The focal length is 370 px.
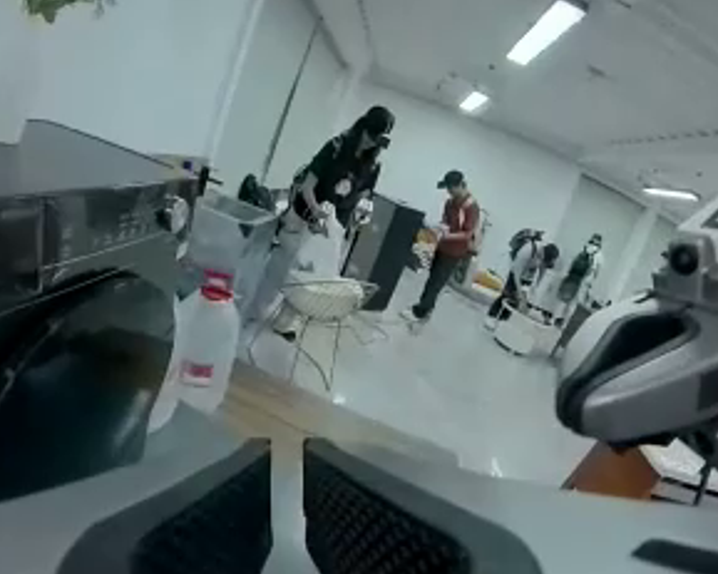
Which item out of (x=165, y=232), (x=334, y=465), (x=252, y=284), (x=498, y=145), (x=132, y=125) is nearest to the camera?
(x=334, y=465)

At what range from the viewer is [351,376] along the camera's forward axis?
7.951ft

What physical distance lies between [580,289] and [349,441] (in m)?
4.394

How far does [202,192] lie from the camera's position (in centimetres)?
192.1

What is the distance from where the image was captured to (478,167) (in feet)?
15.855

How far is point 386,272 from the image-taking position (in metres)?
3.472

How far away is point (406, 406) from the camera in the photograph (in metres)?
2.360

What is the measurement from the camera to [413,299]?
170.06 inches

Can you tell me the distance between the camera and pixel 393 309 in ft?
12.496

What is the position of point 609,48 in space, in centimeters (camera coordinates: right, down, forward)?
(203.7, -180.3, 242.7)

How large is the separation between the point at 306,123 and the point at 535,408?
385.0 cm

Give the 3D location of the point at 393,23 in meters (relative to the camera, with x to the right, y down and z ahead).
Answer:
(0.459, -2.808, 3.537)

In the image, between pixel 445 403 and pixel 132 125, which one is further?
pixel 445 403

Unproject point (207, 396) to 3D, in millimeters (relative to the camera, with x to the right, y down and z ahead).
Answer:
(-537, 405, 1262)

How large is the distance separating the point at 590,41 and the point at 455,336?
2.872 m

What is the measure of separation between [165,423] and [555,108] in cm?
503.7

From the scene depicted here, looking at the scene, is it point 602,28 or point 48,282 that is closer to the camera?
point 48,282

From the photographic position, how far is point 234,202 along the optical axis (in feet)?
6.879

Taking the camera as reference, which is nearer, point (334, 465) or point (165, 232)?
point (334, 465)

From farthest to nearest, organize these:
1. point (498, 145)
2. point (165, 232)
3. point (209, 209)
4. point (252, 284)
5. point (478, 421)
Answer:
point (498, 145), point (478, 421), point (252, 284), point (209, 209), point (165, 232)

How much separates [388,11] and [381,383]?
3497mm

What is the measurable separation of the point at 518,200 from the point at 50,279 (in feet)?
17.268

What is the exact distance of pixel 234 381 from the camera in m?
1.648
